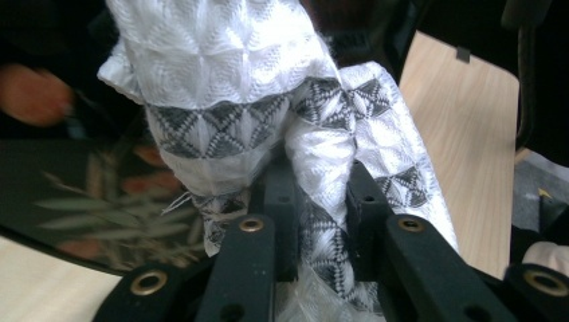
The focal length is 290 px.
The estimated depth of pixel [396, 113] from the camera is 9.8 cm.
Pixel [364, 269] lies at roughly 7.8 cm from the camera.
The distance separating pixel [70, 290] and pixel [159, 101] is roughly 14.2 cm.
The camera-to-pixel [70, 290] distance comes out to 15.0 cm.
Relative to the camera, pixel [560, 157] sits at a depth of 100.5 cm.
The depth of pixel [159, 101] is 6.7 cm.
